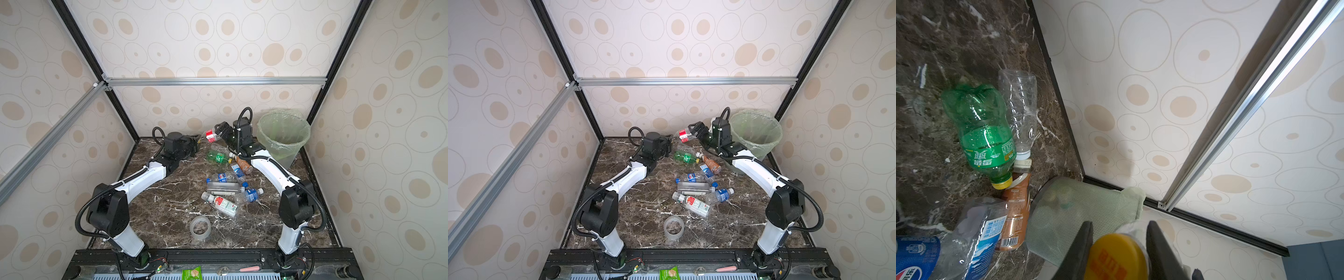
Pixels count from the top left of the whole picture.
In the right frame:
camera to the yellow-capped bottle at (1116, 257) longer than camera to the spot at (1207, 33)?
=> no
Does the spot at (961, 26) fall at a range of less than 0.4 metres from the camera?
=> yes
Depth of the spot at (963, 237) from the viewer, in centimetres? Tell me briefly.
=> The spot at (963, 237) lies at roughly 23.4 centimetres from the camera.
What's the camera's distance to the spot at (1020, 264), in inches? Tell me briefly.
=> The depth of the spot at (1020, 264) is 17.6 inches.
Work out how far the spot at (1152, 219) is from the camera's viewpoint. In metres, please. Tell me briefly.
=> The z-distance from the camera to the spot at (1152, 219) is 0.754 metres.
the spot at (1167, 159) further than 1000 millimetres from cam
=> no
